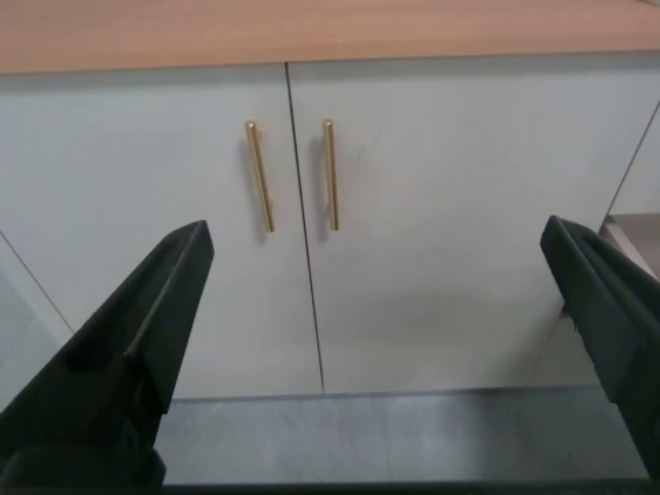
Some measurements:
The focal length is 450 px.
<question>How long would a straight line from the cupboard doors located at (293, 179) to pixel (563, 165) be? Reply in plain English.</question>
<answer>About 291 mm, straight-line.</answer>
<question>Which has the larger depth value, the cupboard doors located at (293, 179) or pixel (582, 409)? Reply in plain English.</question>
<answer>Pixel (582, 409) is further.</answer>
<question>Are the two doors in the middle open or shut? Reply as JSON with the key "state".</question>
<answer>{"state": "shut"}</answer>
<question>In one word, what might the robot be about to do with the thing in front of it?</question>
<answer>Opening</answer>
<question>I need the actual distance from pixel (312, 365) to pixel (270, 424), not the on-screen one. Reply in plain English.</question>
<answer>About 232 mm, straight-line.</answer>
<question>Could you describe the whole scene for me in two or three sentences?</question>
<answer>A white cabinet with two side-by-side doors and slim gold-coloured bar handles stands beneath a light wooden top, on a grey floor. At the right edge, part of what looks like an open drawer can be seen. Two dark gripper fingers reach in from the left and right sides of the view.</answer>
